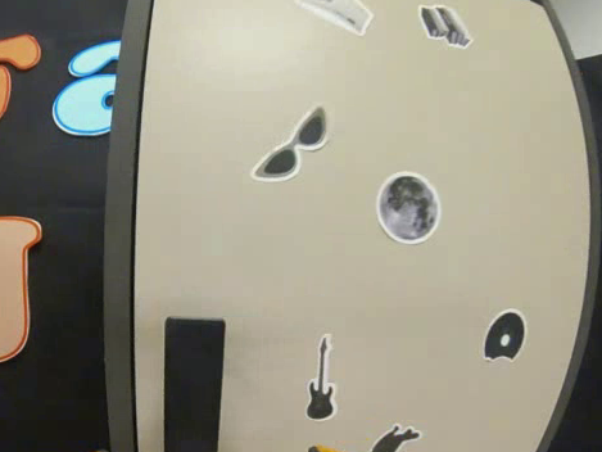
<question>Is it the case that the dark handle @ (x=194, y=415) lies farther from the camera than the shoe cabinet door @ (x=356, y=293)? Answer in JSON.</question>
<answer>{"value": false}</answer>
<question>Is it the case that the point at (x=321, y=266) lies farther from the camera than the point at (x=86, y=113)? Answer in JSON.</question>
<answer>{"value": false}</answer>
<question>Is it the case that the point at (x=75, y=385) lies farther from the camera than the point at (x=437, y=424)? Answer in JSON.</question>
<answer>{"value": true}</answer>
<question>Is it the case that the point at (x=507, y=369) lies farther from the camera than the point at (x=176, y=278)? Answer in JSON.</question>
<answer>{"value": true}</answer>
